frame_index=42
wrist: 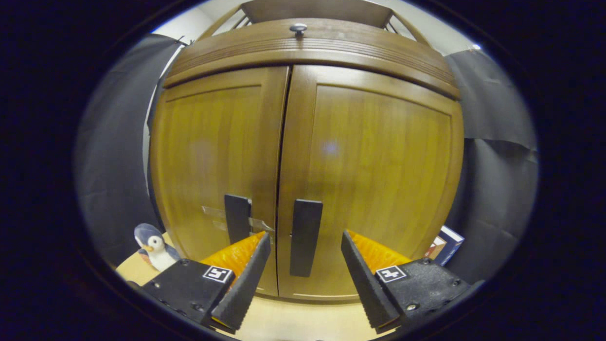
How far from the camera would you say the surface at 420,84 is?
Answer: 0.147 meters
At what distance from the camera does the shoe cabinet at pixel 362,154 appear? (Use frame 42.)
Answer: 0.176 meters
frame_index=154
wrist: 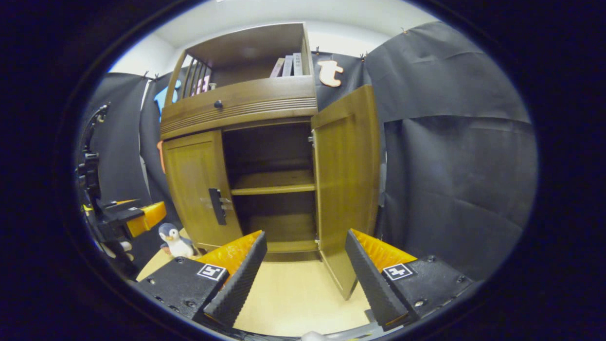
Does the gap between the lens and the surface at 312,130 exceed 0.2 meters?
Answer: yes
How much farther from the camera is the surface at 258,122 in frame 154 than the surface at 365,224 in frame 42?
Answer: 0.222 meters
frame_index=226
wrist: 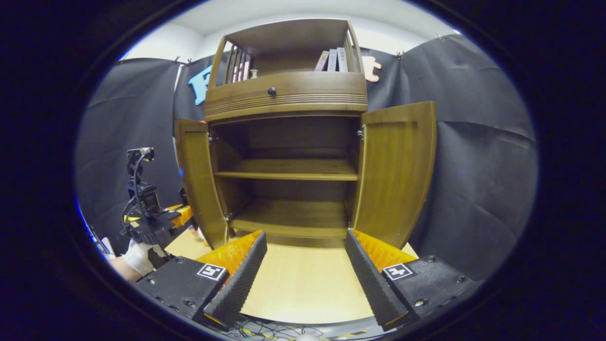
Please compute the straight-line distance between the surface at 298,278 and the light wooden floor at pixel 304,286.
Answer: 0.052 meters
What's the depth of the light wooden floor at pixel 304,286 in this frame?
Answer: 0.399 meters
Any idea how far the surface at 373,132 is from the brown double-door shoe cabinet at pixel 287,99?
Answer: 0.273 meters
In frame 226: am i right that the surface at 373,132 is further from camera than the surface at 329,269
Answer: no
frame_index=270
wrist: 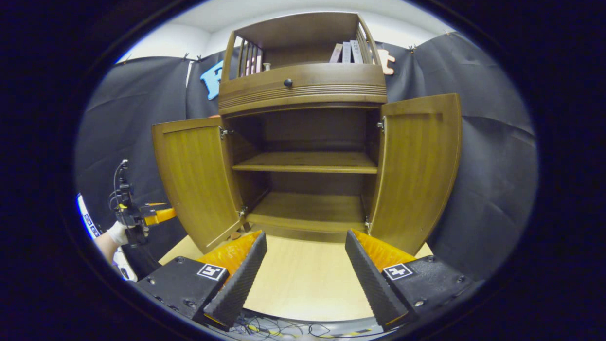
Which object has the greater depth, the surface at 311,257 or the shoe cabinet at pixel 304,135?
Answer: the shoe cabinet at pixel 304,135
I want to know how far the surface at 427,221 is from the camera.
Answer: 0.190 meters
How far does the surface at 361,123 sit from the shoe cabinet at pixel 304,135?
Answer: 0.324 meters
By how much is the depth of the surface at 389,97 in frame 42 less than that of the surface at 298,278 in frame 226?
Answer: 0.286 meters
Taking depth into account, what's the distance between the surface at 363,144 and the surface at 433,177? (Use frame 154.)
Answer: 0.734 meters
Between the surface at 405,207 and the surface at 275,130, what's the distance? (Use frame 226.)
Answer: 0.780 meters
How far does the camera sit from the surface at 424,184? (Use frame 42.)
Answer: 0.171 meters
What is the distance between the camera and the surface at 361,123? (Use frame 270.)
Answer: 0.765 meters
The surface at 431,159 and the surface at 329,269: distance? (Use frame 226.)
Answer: 0.563 meters
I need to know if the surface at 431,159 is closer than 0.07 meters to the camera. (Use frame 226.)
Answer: no
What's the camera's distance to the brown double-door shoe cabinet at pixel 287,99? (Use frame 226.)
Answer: 0.427 meters
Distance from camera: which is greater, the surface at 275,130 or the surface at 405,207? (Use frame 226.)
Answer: the surface at 275,130
